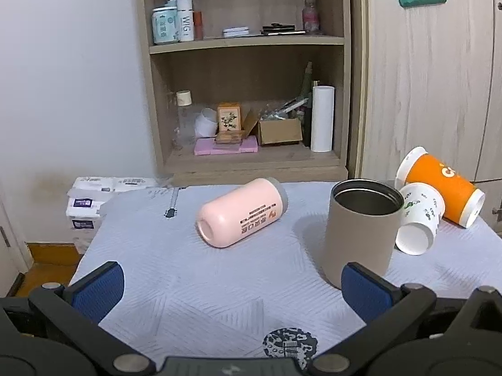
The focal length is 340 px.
Prompt: In the camera image, is it false that the orange paper cup at (440,186) isn't on the pink cup at (242,212)'s left?
Response: no

Prompt: If the wrist rolled 180 degrees so the camera is upside down, would the taupe metal cup at (360,237) show up to the right or left of the pink cup at (242,212)?
Response: left

Prompt: If this picture were rotated 180 degrees, would the taupe metal cup at (360,237) end up to the right or left of the orange paper cup at (440,186)?
Response: right

